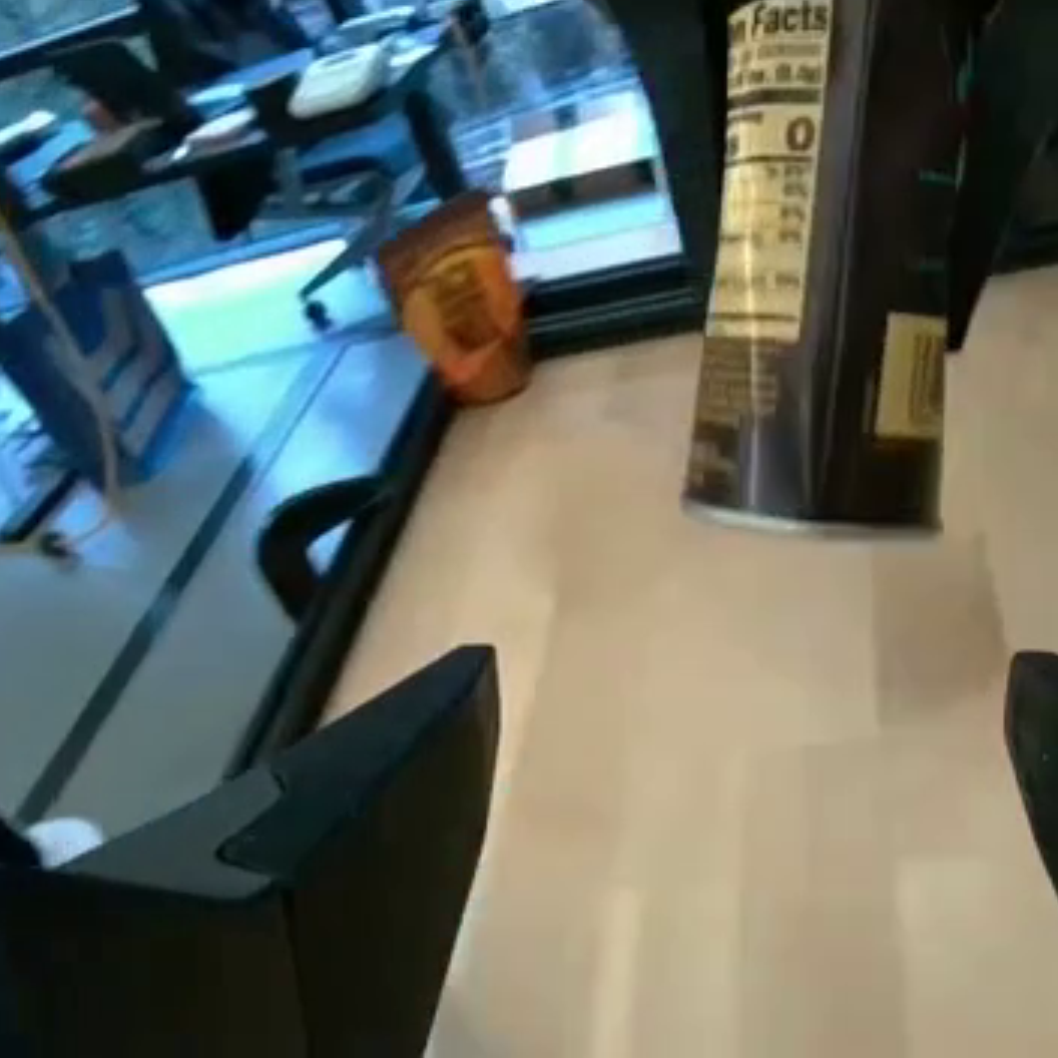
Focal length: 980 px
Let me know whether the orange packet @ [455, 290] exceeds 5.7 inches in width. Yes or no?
no
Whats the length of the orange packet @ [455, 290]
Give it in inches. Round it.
4 inches
